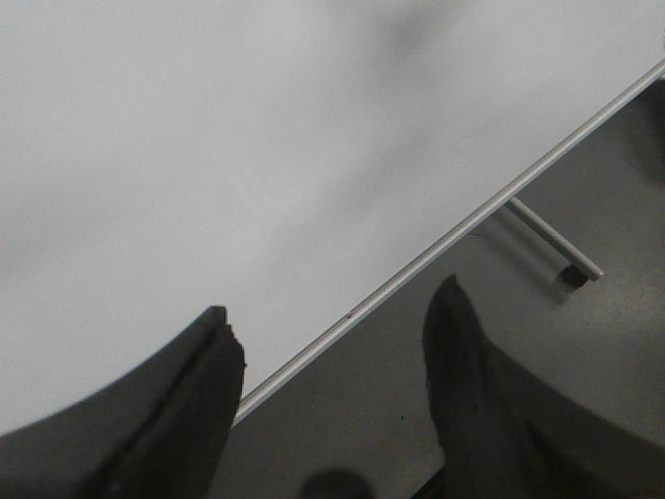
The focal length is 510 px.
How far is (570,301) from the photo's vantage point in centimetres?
127.6

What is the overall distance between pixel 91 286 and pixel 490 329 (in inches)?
42.05

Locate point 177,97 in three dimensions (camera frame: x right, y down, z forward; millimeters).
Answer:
(-99, -82, 324)

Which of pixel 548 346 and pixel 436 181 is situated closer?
pixel 436 181

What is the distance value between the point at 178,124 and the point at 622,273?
1.315 m

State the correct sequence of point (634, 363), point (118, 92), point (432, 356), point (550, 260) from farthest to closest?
point (550, 260) > point (634, 363) > point (118, 92) > point (432, 356)

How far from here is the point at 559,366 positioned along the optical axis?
1197mm

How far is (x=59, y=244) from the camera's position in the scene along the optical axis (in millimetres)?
312

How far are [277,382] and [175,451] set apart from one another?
1.261 feet

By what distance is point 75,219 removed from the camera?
0.313 metres

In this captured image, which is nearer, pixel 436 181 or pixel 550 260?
pixel 436 181

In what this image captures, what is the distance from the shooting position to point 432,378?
114mm

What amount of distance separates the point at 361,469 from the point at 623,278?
2.684 ft

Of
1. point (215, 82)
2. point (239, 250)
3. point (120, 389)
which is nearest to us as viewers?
point (120, 389)

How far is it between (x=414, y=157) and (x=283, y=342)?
19.9 cm

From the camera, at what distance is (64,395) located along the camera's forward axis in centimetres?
34.5

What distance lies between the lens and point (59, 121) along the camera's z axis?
29.1 cm

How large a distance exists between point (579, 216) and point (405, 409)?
0.720 metres

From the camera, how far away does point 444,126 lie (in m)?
0.461

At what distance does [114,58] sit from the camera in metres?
0.296

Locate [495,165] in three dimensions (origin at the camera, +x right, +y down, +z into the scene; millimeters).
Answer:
(164, -62, 519)

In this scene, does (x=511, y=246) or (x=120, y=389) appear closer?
(x=120, y=389)

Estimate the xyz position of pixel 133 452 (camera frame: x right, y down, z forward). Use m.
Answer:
(-0.026, 0.030, 0.068)
